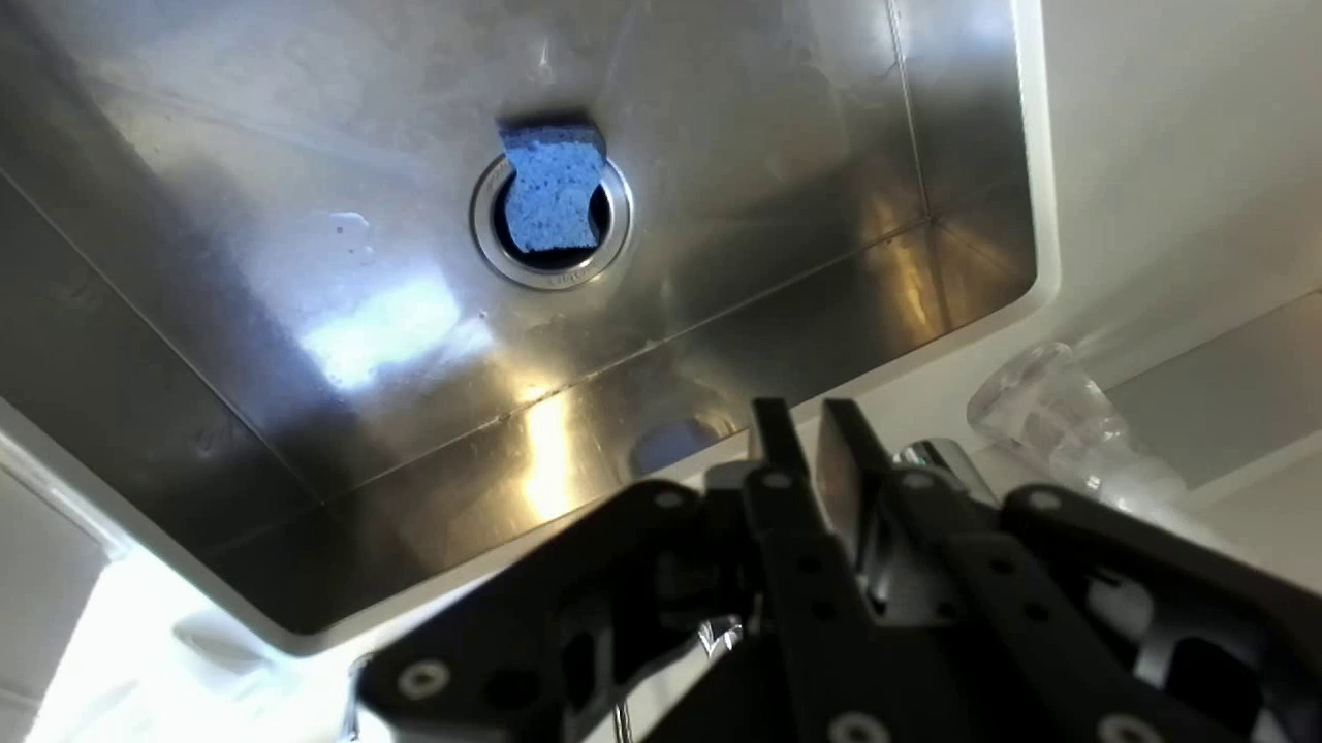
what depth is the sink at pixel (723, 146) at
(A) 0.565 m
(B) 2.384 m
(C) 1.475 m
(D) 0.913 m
(A)
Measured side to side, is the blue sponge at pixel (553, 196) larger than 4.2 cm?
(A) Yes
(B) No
(A)
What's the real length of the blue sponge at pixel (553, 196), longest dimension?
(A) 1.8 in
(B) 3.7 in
(B)
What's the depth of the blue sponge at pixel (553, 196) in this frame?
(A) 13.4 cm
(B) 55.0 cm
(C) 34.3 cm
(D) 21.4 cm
(B)
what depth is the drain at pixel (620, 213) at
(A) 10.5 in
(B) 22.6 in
(B)
